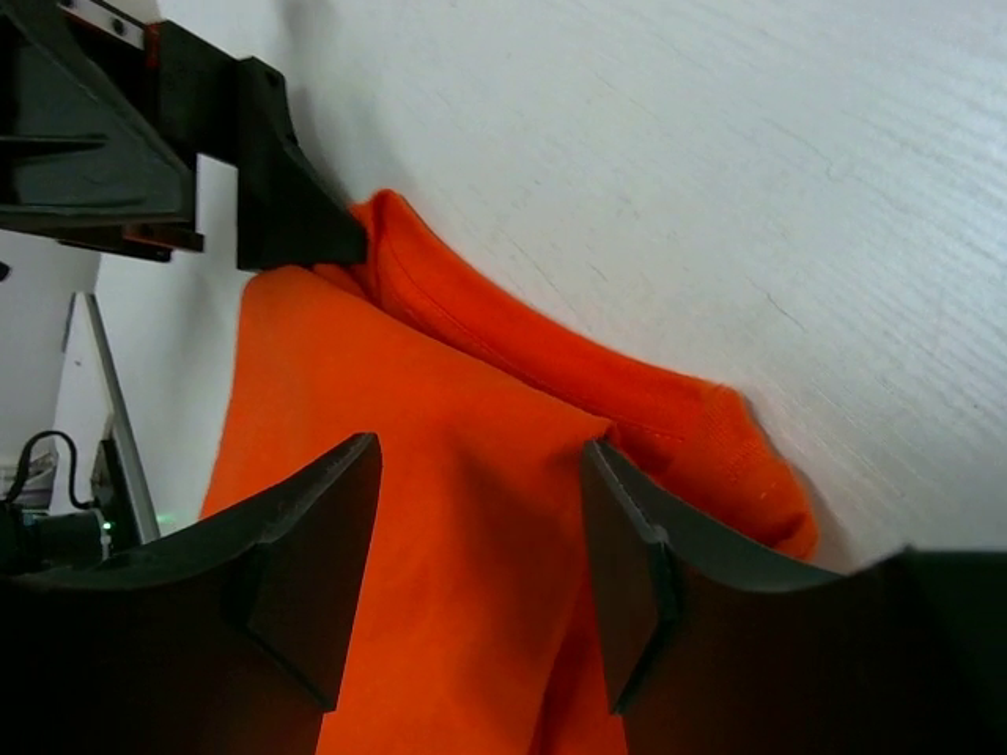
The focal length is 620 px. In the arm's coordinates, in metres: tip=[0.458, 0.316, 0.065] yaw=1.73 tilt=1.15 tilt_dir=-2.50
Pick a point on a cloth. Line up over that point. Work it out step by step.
Cloth: pixel (480, 453)
Where the gripper would land: (545, 452)
Gap right in the picture: about -0.020 m
Gap up in the picture: about -0.001 m
Picture right, in the arm's axes = (cos(yaw), sin(yaw)) = (cos(1.73), sin(1.73)) = (-0.159, 0.987)
Picture up, in the arm's axes = (-sin(yaw), cos(yaw)) = (-0.987, -0.159)
Move = gap right * picture right + gap up * picture up = -0.020 * (-0.159, 0.987) + (-0.001) * (-0.987, -0.159) = (0.004, -0.020) m
New position = tip + move = (0.458, 0.316) + (0.004, -0.020) = (0.462, 0.296) m
Length of the move = sqrt(0.004^2 + (-0.020)^2) = 0.02040 m
Lined up to begin with (within 0.02 m)? 0.02040 >= 0.02, so no
